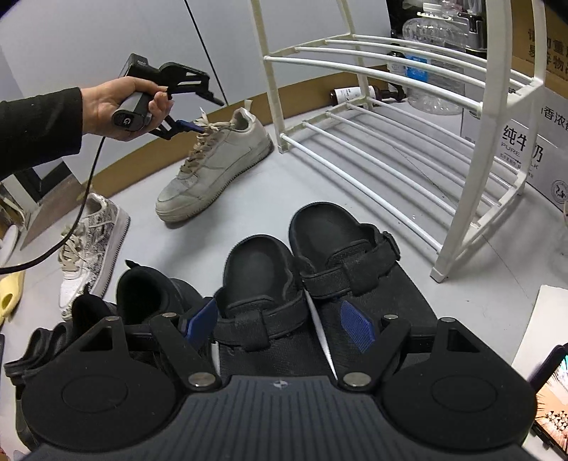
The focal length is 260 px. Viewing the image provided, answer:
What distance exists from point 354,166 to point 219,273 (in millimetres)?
296

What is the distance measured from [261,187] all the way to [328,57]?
0.39m

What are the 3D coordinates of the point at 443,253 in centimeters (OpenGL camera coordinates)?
(17.9, -1.4, -24.9)

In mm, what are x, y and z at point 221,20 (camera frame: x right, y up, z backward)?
(-129, 484, -418)

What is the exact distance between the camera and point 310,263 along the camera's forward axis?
0.24 metres

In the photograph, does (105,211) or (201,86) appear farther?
(105,211)

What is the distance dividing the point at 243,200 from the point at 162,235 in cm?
17.2

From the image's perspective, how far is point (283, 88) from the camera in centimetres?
57.7

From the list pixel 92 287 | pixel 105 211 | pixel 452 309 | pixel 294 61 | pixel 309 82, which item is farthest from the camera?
pixel 309 82

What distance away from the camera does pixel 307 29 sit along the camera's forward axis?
470 millimetres

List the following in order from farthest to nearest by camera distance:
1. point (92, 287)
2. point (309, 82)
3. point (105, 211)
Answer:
point (309, 82) → point (105, 211) → point (92, 287)

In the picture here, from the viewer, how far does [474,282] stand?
0.26m

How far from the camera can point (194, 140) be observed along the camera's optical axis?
0.63 meters

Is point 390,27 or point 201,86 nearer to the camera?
point 201,86

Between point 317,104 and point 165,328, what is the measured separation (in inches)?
27.09

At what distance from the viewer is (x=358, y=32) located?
1.578 feet

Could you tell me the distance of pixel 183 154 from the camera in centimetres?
64.9

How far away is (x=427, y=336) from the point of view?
82 mm

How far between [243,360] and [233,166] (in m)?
0.38

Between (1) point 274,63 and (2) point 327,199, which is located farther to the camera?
(1) point 274,63

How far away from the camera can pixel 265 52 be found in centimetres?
38.4

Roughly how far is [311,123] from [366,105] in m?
0.17

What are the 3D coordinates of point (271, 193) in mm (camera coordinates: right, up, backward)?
(-15, 84, -461)
